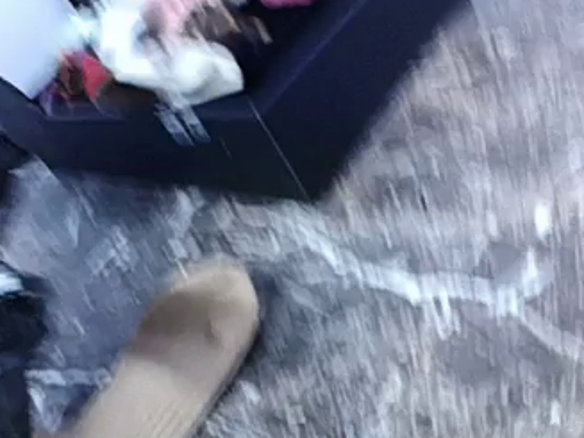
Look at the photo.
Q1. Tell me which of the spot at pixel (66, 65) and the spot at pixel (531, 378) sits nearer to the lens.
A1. spot at pixel (531, 378)

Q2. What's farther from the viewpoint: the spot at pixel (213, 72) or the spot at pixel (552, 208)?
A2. spot at pixel (213, 72)

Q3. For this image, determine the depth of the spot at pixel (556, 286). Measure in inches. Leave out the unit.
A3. 9.5

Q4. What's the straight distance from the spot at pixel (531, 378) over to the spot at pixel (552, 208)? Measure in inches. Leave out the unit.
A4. 3.5

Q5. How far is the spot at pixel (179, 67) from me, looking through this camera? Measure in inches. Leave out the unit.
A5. 14.6

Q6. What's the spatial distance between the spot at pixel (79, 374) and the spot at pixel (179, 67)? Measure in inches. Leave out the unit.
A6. 7.8

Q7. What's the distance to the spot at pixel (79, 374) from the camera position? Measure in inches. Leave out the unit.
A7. 13.4

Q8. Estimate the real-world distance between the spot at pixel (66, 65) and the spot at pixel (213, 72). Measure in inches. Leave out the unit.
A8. 7.0

